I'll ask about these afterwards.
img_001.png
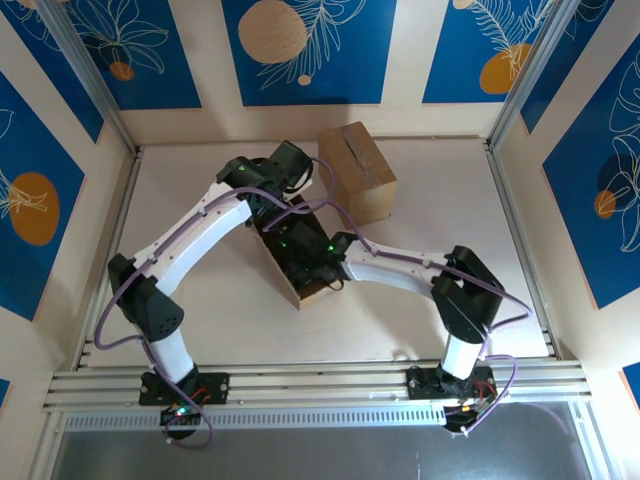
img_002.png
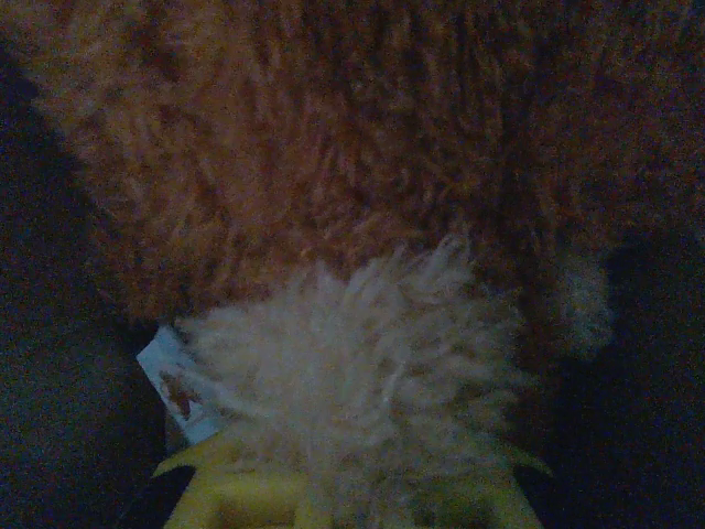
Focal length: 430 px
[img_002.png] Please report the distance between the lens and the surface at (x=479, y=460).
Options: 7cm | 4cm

7cm

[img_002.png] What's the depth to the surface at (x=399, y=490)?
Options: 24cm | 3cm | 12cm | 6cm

6cm

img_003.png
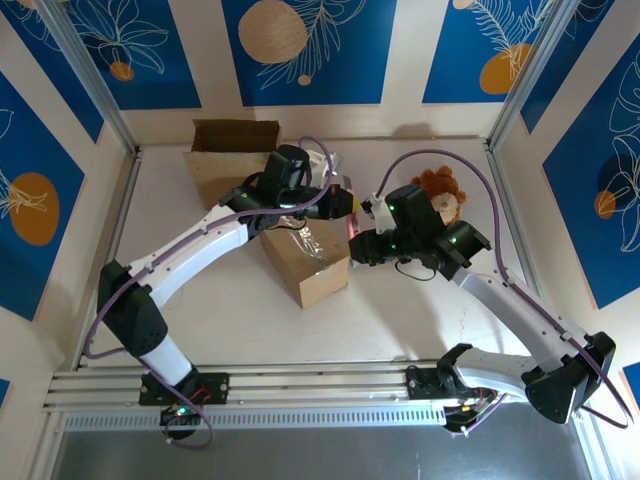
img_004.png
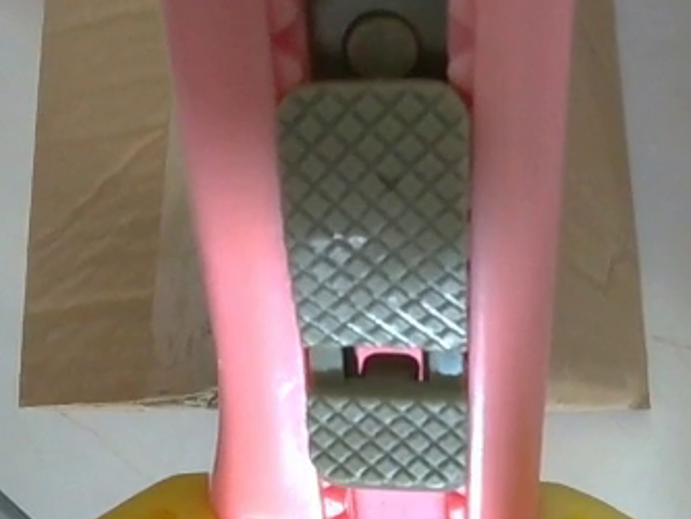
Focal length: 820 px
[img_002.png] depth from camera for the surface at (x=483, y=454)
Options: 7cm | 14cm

7cm

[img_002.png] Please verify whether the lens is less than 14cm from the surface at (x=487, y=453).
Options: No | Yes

Yes

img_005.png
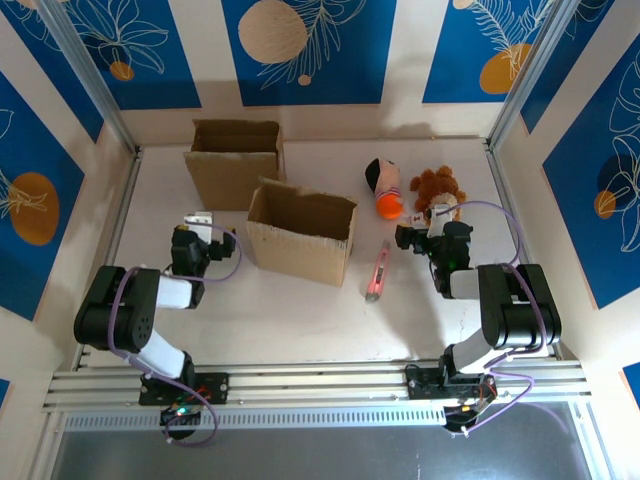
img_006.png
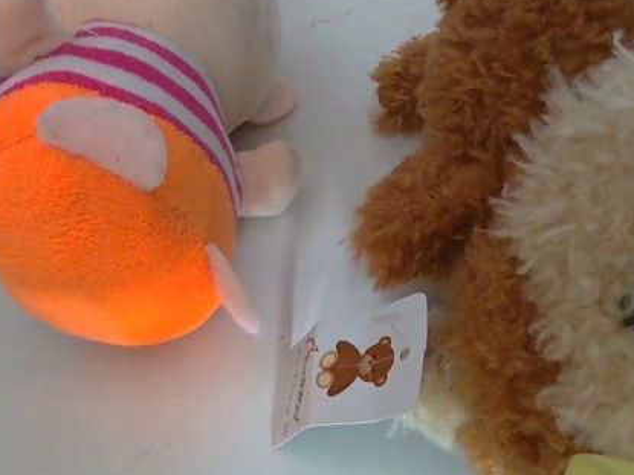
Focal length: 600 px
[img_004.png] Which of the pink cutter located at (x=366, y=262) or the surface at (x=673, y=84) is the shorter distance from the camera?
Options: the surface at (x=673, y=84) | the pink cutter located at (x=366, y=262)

the pink cutter located at (x=366, y=262)

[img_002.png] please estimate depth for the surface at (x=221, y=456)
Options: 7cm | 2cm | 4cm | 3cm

7cm

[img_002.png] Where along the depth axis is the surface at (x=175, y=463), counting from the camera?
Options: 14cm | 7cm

7cm

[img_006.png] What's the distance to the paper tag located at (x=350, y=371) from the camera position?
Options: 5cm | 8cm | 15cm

15cm

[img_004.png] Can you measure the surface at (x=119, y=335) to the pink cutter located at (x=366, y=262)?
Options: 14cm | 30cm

14cm

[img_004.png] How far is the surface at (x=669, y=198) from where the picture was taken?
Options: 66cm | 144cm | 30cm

30cm

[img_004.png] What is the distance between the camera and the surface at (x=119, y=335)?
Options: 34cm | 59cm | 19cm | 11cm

19cm

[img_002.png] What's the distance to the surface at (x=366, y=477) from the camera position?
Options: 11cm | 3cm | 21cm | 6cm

6cm

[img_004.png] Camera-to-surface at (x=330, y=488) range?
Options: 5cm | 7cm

7cm

